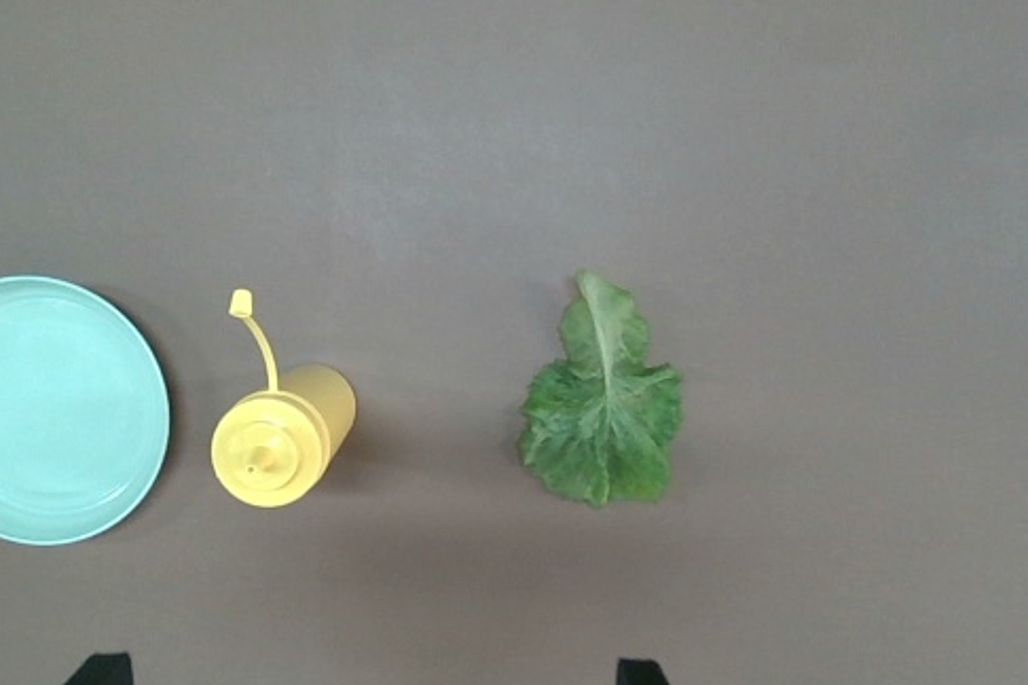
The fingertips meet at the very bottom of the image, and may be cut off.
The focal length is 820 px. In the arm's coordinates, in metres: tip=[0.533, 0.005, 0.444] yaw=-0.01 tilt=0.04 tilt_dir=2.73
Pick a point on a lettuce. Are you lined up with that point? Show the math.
Lettuce: at (599, 406)
Where the gripper would land: (437, 401)
Gap right in the picture: about 0.117 m
Gap up in the picture: about -0.004 m
Picture right, in the arm's axes = (cos(yaw), sin(yaw)) = (cos(-0.01), sin(-0.01)) = (1.000, -0.010)
Picture up, in the arm's axes = (-sin(yaw), cos(yaw)) = (0.010, 1.000)
Move = gap right * picture right + gap up * picture up = 0.117 * (1.000, -0.010) + (-0.004) * (0.010, 1.000) = (0.117, -0.005) m
Goal = tip + move = (0.533, 0.005) + (0.117, -0.005) = (0.650, 0.000) m
Distance to move = sqrt(0.117^2 + (-0.005)^2) = 0.117 m
Lined up (within 0.02 m)? 0.117 >= 0.02, so no
